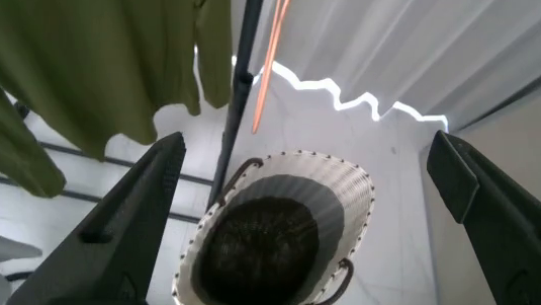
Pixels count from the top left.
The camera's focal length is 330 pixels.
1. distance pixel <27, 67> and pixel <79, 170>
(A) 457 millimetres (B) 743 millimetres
B
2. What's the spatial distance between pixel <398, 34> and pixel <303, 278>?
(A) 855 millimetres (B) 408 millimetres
A
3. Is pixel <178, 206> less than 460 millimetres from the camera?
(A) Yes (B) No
B
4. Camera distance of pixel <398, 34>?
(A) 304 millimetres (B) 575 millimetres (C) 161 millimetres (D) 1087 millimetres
D
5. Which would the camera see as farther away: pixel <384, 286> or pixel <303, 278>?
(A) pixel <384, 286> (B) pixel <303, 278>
A
